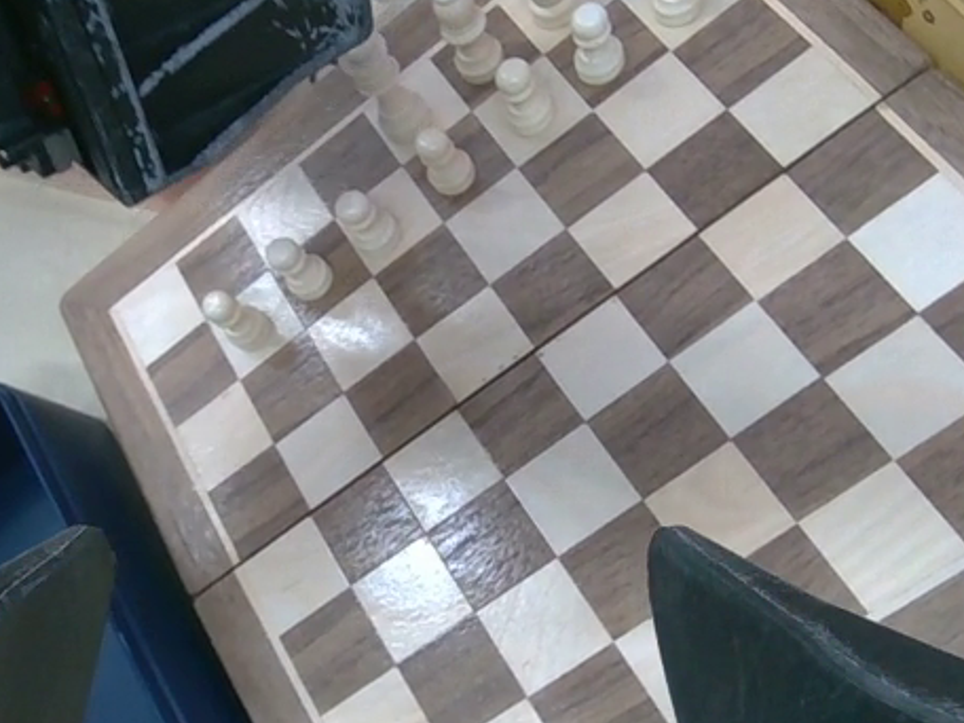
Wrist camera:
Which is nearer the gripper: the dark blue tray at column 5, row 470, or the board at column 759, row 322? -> The board
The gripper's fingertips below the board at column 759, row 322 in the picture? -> Yes
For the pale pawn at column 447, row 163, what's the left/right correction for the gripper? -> Right: 0.022 meters
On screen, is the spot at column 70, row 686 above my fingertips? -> No
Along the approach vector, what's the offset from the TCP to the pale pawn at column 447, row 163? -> 0.183 meters
